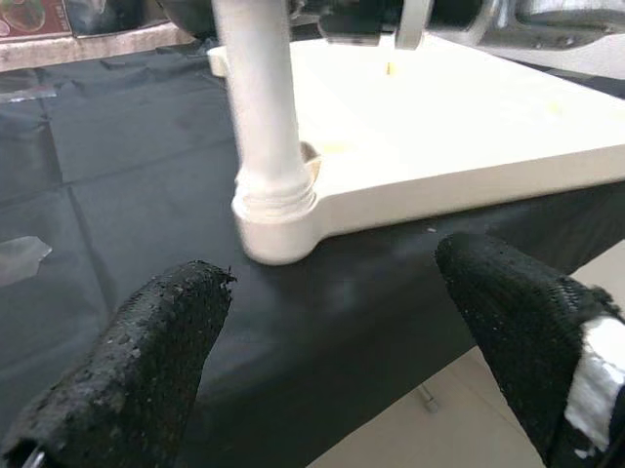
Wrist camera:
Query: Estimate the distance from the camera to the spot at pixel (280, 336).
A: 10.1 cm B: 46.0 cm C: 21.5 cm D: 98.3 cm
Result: C
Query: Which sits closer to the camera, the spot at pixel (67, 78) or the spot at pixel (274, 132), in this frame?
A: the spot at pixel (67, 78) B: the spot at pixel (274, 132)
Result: B
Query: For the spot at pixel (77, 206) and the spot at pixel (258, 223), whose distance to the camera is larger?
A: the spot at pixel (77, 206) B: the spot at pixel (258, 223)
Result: A
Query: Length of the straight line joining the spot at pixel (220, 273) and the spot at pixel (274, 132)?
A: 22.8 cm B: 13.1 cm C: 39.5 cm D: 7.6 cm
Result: B
